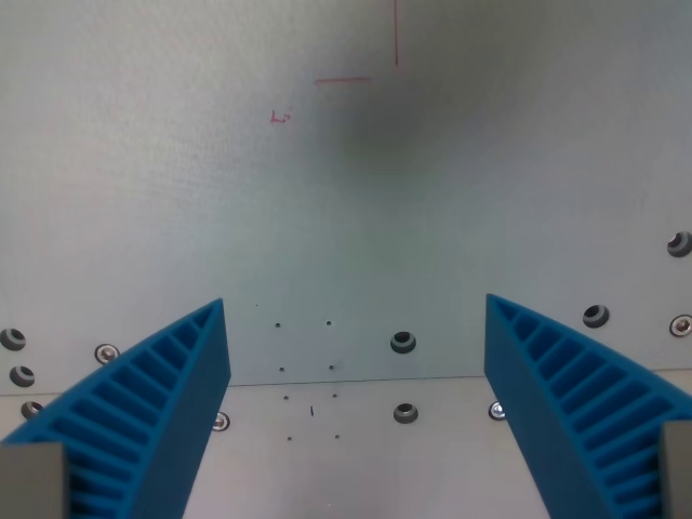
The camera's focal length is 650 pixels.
Q1. Is distance camera to the spot at pixel [340, 227] smaller than 80 centimetres? (yes/no)
A1. Yes.

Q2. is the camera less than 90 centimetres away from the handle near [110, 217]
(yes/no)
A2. Handle not visible.

Q3. Where in the image do you see the desk, and how far from the camera (in centimeters)?
A3. [162, 195], 42.5 centimetres

